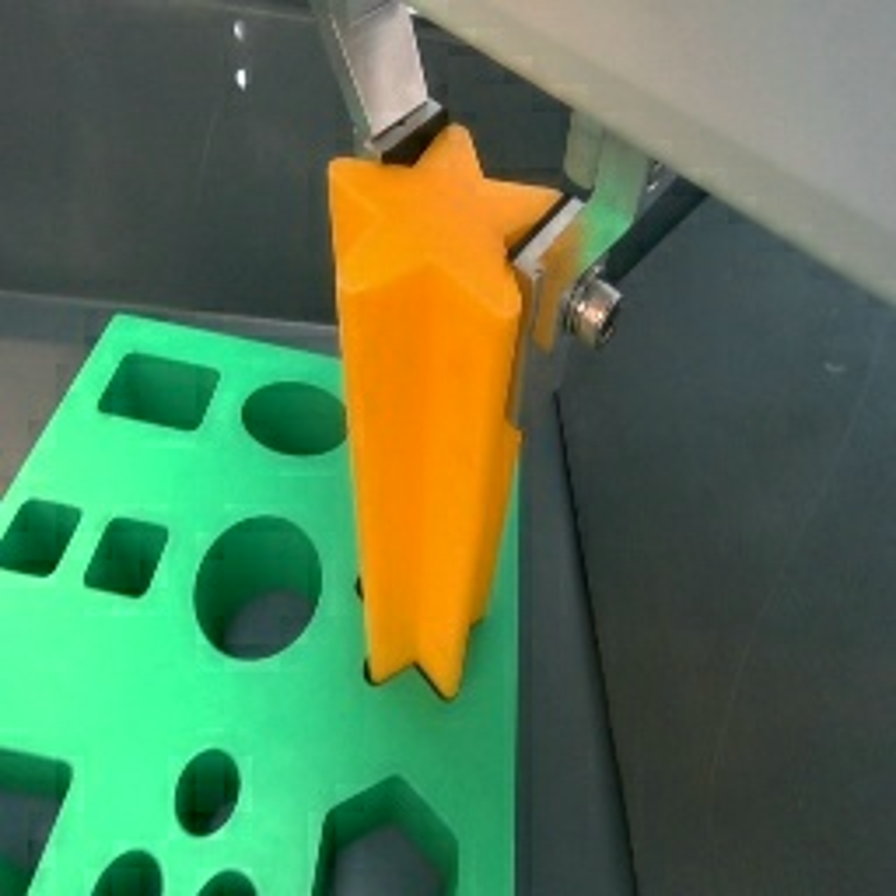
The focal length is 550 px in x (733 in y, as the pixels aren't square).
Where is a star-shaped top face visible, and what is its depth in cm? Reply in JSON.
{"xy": [442, 211], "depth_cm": 12.2}
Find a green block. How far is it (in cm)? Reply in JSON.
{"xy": [183, 481], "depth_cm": 25.1}
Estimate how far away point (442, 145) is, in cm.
13.6
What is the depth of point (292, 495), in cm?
25.4
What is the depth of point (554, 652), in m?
0.283
